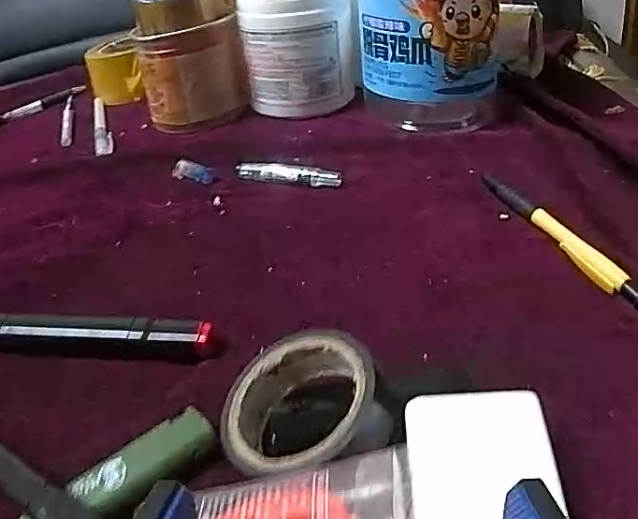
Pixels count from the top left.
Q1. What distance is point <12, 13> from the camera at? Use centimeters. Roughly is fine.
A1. Somewhere near 132 cm.

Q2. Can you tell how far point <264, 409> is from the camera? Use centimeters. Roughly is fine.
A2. Its depth is about 20 cm.

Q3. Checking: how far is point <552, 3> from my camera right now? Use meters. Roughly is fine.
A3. The camera is 1.31 m from point <552, 3>.

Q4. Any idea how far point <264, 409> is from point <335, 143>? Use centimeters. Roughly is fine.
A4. The distance is about 23 cm.

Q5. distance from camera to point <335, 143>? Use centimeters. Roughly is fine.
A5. The camera is 39 cm from point <335, 143>.

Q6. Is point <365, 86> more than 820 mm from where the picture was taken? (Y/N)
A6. N

